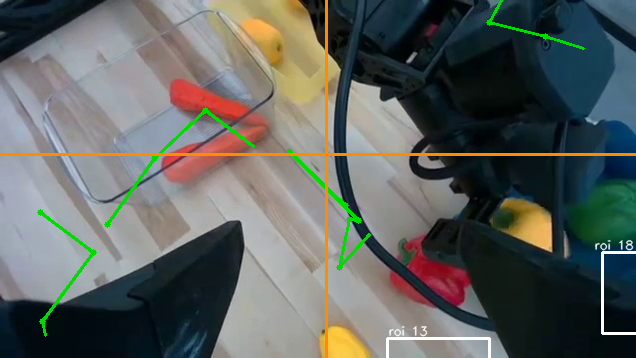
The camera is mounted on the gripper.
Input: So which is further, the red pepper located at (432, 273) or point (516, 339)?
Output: The red pepper located at (432, 273) is deeper.
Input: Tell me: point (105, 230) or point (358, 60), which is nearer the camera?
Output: It's point (358, 60).
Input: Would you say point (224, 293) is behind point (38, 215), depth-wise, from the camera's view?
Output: no
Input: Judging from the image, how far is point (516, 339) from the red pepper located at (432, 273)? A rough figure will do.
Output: Roughly 0.28 m in a straight line.
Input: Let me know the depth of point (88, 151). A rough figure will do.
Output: Maybe 0.46 m.
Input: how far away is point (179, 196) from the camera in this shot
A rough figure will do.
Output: Roughly 0.44 m from the viewpoint.
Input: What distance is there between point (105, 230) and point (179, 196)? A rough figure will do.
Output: Roughly 0.10 m in a straight line.
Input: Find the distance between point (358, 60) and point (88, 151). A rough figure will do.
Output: 0.43 m or so.
